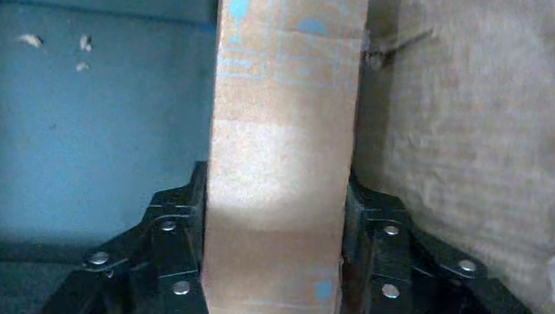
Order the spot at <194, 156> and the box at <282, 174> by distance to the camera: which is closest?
The box at <282, 174>, I think.

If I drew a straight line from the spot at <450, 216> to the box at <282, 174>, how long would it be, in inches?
I'd say 2.2 inches.

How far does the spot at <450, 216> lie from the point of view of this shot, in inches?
Maybe 5.2 inches.

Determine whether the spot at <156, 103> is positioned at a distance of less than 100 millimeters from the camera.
No

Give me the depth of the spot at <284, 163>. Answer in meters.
I'd estimate 0.140 meters.

